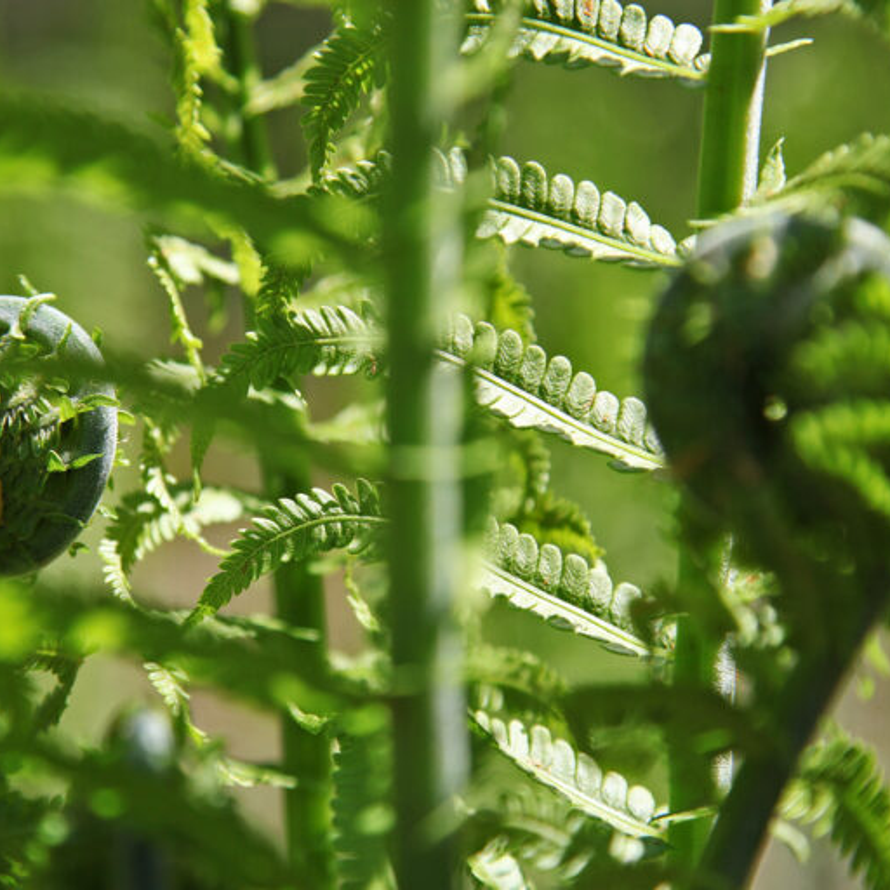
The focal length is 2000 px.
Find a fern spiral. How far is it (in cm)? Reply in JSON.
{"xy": [805, 388], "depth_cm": 20.1}
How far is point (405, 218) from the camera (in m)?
0.193
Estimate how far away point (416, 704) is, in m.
0.200
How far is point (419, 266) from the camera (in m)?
0.194
